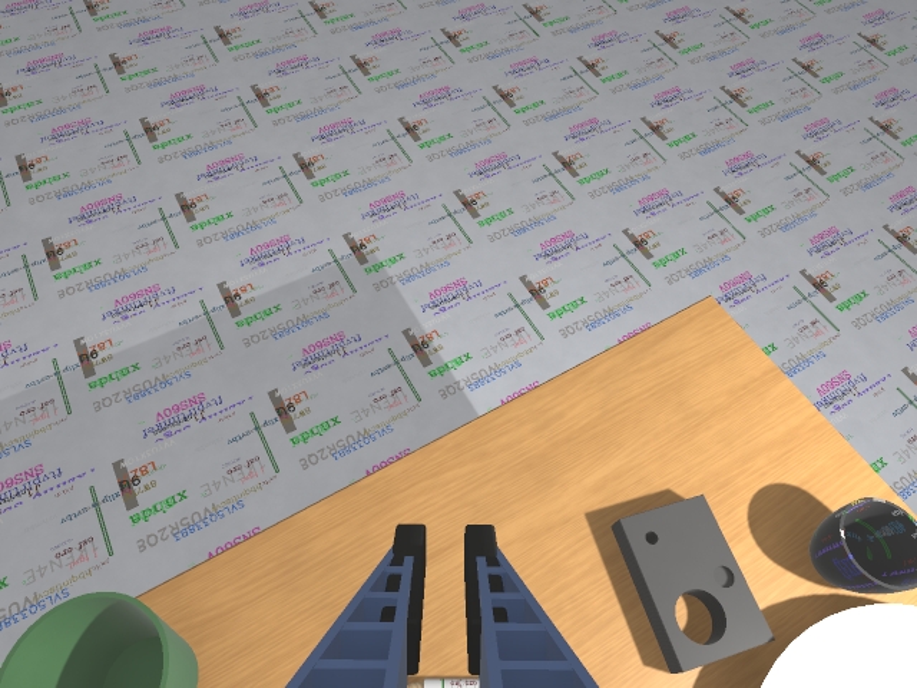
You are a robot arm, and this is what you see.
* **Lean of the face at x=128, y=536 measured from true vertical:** 90 degrees
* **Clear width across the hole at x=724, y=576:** 15 millimetres
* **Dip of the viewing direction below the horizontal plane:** 60 degrees
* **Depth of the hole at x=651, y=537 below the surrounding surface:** 13 millimetres
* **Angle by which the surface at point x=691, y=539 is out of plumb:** 90 degrees
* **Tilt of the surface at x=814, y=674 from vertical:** 56 degrees
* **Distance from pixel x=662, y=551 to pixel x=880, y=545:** 175 millimetres
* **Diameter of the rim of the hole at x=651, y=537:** 10 millimetres
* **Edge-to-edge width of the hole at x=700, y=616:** 36 millimetres
